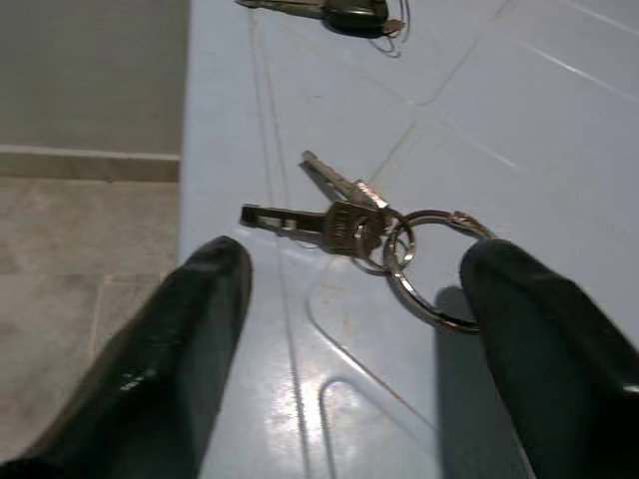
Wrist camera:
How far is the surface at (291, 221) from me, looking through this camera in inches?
approximately 4.4 inches
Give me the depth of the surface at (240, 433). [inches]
approximately 3.2 inches
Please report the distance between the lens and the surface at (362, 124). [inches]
approximately 5.9 inches
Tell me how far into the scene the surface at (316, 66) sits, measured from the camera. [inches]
approximately 6.7 inches
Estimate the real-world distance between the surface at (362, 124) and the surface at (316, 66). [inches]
approximately 1.5 inches
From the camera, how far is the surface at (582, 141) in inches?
approximately 6.8 inches
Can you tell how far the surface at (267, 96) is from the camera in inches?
approximately 5.9 inches
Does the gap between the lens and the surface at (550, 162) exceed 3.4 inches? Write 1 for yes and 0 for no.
1
